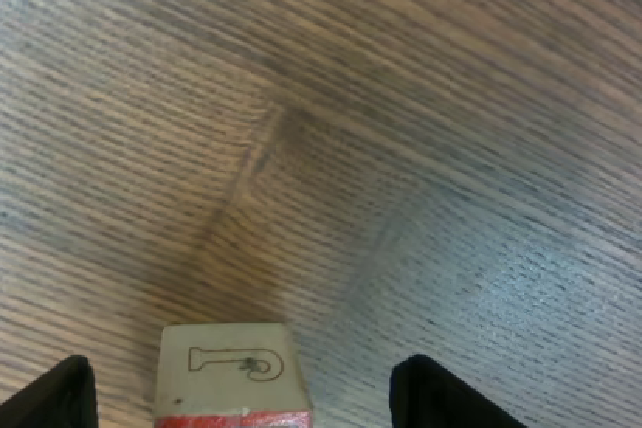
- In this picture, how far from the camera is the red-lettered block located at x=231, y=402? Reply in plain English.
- Roughly 92mm.
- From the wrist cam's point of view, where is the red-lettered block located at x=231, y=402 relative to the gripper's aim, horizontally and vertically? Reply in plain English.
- Roughly 3mm left and 1mm down.
